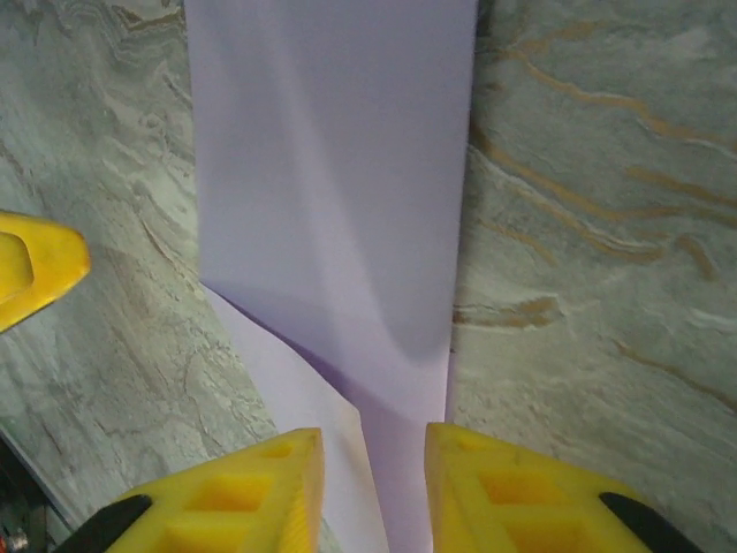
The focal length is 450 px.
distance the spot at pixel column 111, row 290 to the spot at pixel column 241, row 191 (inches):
4.1
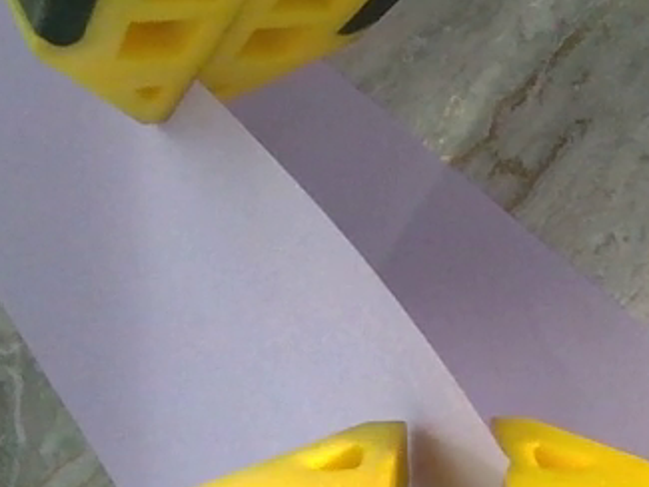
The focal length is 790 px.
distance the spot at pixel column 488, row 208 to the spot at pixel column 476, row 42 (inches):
1.6
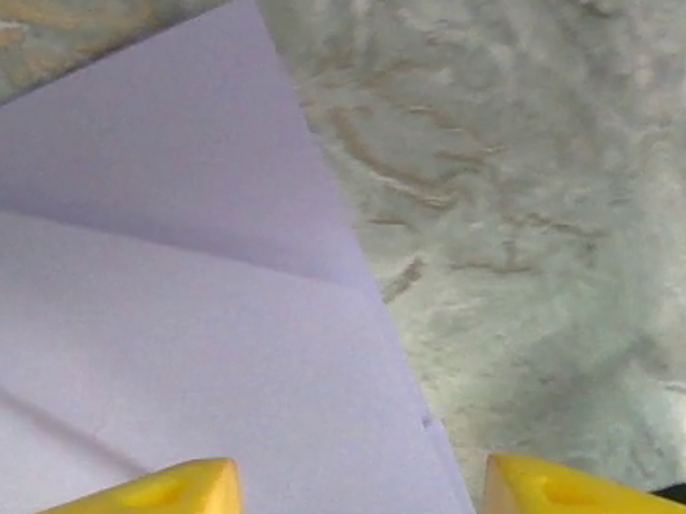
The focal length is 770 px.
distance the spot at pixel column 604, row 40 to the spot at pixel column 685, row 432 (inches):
8.1
